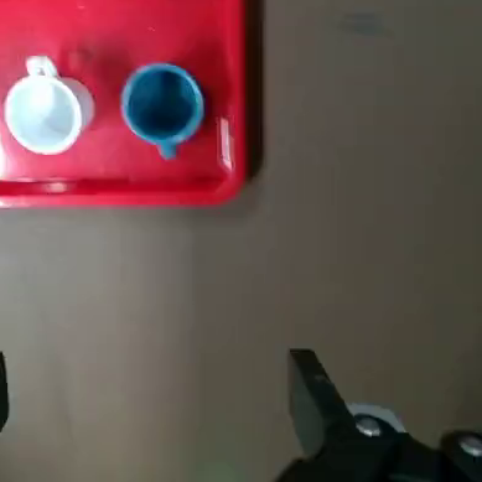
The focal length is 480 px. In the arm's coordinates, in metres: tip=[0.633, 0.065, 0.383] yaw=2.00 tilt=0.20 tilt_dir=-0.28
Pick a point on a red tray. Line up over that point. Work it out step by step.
Red tray: at (108, 10)
Where the gripper would land: (216, 144)
Offset right in the picture ~ -0.113 m
Offset up in the picture ~ 0.138 m
Picture right, in the arm's axes = (cos(yaw), sin(yaw)) = (cos(2.00), sin(2.00)) = (-0.416, 0.909)
Picture up, in the arm's axes = (-sin(yaw), cos(yaw)) = (-0.909, -0.416)
Move = offset right * picture right + offset up * picture up = -0.113 * (-0.416, 0.909) + 0.138 * (-0.909, -0.416) = (-0.078, -0.160) m
New position = tip + move = (0.633, 0.065) + (-0.078, -0.160) = (0.555, -0.095) m
Length of the move = sqrt((-0.078)**2 + (-0.160)**2) = 0.178 m
Lined up before moving (within 0.02 m)? 0.178 >= 0.02, so no
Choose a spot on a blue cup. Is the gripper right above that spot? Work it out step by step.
Blue cup: at (160, 98)
Where the gripper would land: (216, 144)
Offset right in the picture ~ -0.060 m
Offset up in the picture ~ 0.049 m
Picture right, in the arm's axes = (cos(yaw), sin(yaw)) = (cos(2.00), sin(2.00)) = (-0.416, 0.909)
Picture up, in the arm's axes = (-sin(yaw), cos(yaw)) = (-0.909, -0.416)
Move = offset right * picture right + offset up * picture up = -0.060 * (-0.416, 0.909) + 0.049 * (-0.909, -0.416) = (-0.020, -0.075) m
New position = tip + move = (0.633, 0.065) + (-0.020, -0.075) = (0.613, -0.010) m
Length of the move = sqrt((-0.020)**2 + (-0.075)**2) = 0.078 m
Lined up (within 0.02 m)? 0.078 >= 0.02, so no
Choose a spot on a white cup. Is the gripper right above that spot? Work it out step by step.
White cup: at (47, 104)
Where the gripper would land: (216, 144)
Offset right in the picture ~ -0.175 m
Offset up in the picture ~ 0.045 m
Picture right, in the arm's axes = (cos(yaw), sin(yaw)) = (cos(2.00), sin(2.00)) = (-0.416, 0.909)
Picture up, in the arm's axes = (-sin(yaw), cos(yaw)) = (-0.909, -0.416)
Move = offset right * picture right + offset up * picture up = -0.175 * (-0.416, 0.909) + 0.045 * (-0.909, -0.416) = (0.032, -0.178) m
New position = tip + move = (0.633, 0.065) + (0.032, -0.178) = (0.665, -0.113) m
Length of the move = sqrt(0.032**2 + (-0.178)**2) = 0.181 m
Lined up (within 0.02 m)? 0.181 >= 0.02, so no
